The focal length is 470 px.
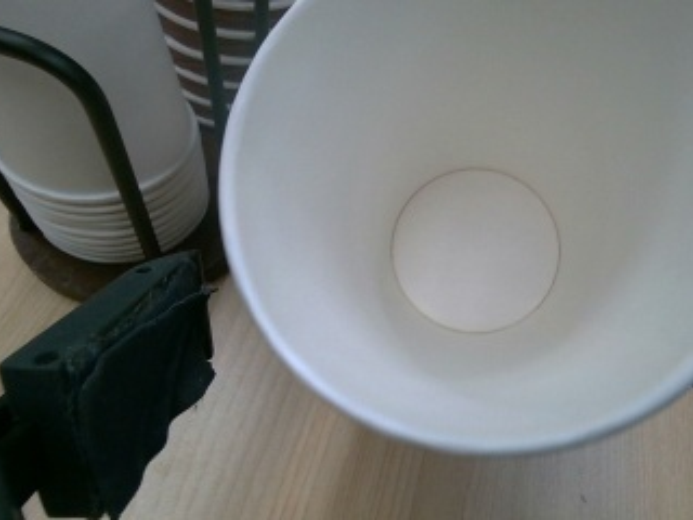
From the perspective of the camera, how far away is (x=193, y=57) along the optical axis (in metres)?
0.233

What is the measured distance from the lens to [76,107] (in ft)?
0.509

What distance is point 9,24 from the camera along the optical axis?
132 mm

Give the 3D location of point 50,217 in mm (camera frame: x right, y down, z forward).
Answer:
(-116, -17, 196)

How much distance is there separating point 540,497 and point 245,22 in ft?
0.811

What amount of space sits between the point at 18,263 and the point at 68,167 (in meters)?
0.083

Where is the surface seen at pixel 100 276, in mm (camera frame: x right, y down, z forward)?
(-107, 7, 216)

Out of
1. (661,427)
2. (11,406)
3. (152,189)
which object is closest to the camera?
(11,406)

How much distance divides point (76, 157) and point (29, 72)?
3.2cm

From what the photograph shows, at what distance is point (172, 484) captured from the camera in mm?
185

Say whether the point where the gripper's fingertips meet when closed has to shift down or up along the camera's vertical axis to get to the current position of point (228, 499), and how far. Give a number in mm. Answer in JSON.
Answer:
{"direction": "down", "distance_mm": 85}

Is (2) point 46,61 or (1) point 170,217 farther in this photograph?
(1) point 170,217

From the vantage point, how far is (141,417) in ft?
0.236

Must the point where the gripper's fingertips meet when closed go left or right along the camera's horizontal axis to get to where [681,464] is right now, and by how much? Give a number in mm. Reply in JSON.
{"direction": "right", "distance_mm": 137}

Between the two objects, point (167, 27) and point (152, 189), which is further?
point (167, 27)

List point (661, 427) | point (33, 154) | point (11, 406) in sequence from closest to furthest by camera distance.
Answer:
point (11, 406)
point (33, 154)
point (661, 427)

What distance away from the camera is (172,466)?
0.188 m

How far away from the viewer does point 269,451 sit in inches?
7.64

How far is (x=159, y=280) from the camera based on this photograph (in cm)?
7.9

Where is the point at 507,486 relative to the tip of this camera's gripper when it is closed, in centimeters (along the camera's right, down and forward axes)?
(4.8, 9.1, 8.4)

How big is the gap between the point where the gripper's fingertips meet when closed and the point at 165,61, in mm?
134

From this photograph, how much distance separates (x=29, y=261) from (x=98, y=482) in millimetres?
187

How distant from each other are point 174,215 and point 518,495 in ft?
0.627

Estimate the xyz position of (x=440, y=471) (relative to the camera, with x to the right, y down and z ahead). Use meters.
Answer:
(0.040, 0.090, 0.196)

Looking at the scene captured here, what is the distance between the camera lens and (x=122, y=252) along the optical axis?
0.212 metres

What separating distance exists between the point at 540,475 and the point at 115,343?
0.195 m

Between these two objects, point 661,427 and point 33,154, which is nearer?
point 33,154
